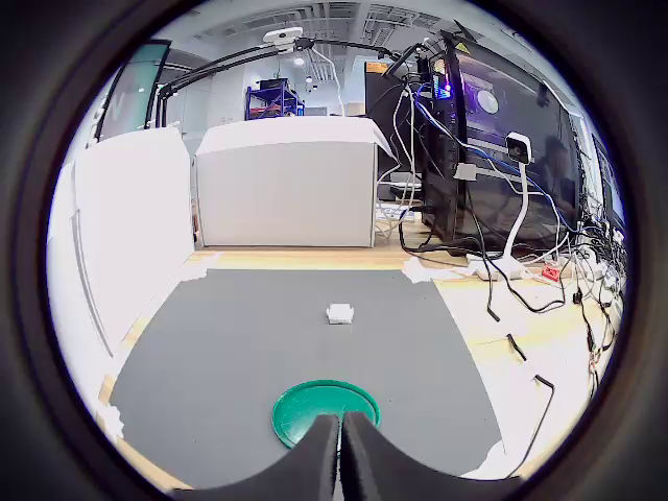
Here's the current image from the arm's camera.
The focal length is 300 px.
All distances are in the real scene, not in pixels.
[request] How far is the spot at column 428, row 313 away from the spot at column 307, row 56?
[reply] 5.614 meters
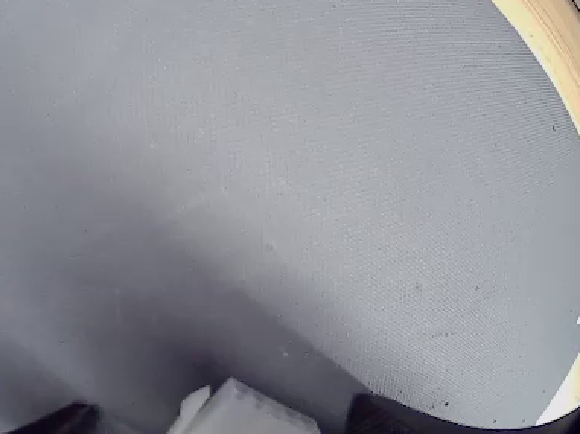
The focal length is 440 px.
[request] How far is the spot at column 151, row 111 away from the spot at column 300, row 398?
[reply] 0.062 meters
